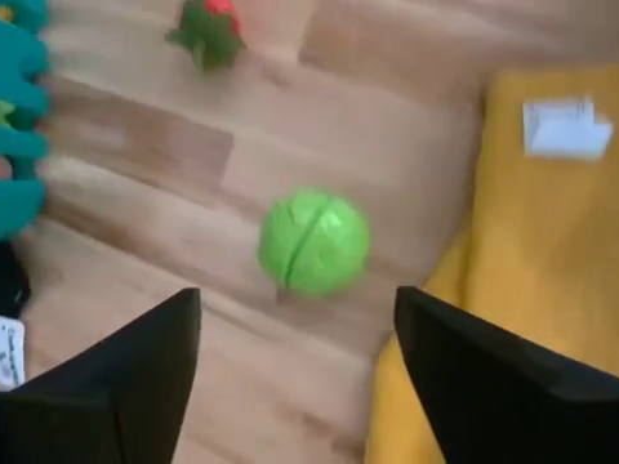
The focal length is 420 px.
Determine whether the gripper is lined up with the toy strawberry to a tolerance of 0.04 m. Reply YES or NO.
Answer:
NO
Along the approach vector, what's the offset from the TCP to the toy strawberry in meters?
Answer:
0.121 m
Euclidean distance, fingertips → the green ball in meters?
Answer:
0.074 m
